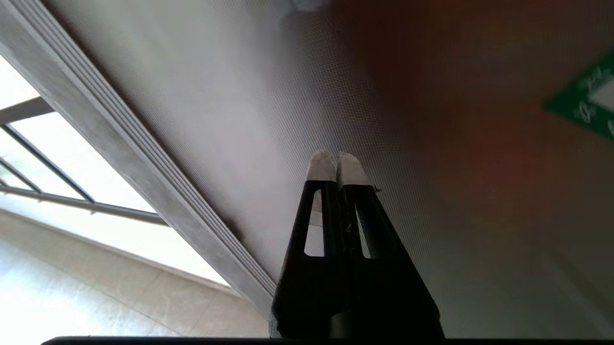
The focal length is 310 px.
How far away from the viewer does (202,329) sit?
1.642 m

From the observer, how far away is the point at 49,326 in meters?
2.146

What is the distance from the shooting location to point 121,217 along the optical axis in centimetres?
167.7

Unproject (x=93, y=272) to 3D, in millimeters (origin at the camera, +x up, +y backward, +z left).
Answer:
(-756, -2376, 1662)

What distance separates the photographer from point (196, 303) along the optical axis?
1779mm

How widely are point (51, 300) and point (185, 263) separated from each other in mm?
1454

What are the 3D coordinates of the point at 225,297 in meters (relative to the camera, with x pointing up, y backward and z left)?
(-0.683, -1.730, 0.470)

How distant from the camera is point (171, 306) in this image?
183.9 centimetres

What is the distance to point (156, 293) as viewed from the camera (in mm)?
1959

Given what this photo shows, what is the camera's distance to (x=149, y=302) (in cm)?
192.7

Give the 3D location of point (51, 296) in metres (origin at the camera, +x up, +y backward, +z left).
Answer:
(-0.941, -2.390, 1.998)

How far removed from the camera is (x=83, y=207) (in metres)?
1.930

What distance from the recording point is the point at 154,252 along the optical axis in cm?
187.5

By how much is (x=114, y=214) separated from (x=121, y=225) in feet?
0.273
